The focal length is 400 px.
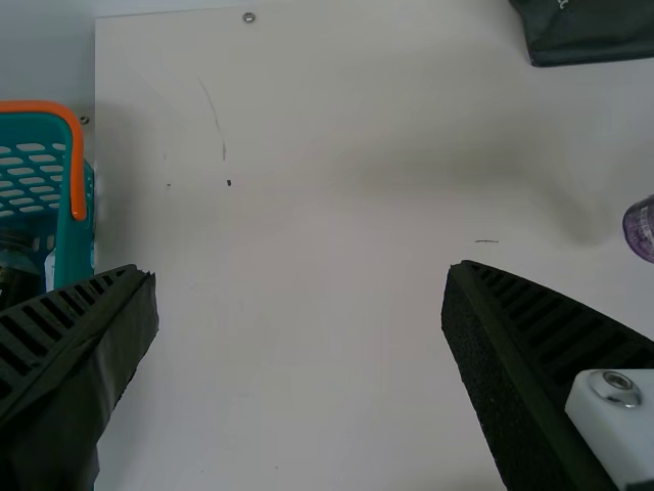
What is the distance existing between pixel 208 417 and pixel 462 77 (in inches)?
16.93

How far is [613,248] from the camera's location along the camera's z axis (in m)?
0.392

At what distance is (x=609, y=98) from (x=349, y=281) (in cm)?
36.9

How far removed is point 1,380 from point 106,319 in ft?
0.072

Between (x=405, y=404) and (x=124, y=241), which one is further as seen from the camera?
(x=124, y=241)

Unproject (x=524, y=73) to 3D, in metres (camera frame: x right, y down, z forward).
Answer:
(0.226, -0.190, 0.453)

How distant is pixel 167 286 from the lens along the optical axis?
0.356m

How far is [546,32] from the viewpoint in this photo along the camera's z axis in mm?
420

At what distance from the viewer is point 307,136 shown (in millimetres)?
411

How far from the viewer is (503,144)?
42.2 cm

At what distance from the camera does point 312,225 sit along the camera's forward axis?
0.382 m

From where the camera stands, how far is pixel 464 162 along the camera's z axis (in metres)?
0.413

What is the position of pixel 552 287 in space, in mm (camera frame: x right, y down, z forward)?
(215, 47, 379)

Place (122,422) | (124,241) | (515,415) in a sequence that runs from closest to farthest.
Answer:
(515,415) → (122,422) → (124,241)

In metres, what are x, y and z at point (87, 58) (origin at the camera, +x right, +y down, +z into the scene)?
(-0.292, -0.219, 0.480)

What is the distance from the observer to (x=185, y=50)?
43.3 centimetres

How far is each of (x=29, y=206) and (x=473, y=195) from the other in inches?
20.31

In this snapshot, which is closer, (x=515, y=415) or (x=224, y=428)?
(x=515, y=415)

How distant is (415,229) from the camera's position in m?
0.387

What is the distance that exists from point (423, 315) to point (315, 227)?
0.423 ft

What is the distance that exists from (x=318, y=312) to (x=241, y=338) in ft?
0.231

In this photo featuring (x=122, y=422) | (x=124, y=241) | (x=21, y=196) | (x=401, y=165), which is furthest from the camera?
(x=21, y=196)

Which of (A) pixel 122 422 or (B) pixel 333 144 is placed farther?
(B) pixel 333 144
